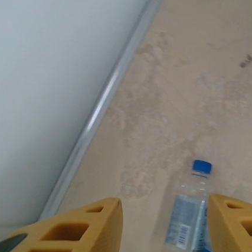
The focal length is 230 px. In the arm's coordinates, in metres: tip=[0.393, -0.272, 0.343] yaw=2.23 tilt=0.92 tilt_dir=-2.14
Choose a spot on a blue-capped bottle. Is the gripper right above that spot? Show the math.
Blue-capped bottle: at (188, 222)
Going straight down, the gripper lands at: (245, 214)
Gap right in the image: about -0.078 m
Gap up in the image: about -0.011 m
Image right, in the arm's axes = (cos(yaw), sin(yaw)) = (cos(2.23), sin(2.23)) = (-0.612, 0.790)
Image up, in the arm's axes = (-sin(yaw), cos(yaw)) = (-0.790, -0.612)
Move = gap right * image right + gap up * image up = -0.078 * (-0.612, 0.790) + (-0.011) * (-0.790, -0.612) = (0.056, -0.055) m
New position = tip + move = (0.393, -0.272) + (0.056, -0.055) = (0.449, -0.327) m
Distance to move = sqrt(0.056^2 + (-0.055)^2) = 0.078 m
Lined up (within 0.02 m)? 0.078 >= 0.02, so no
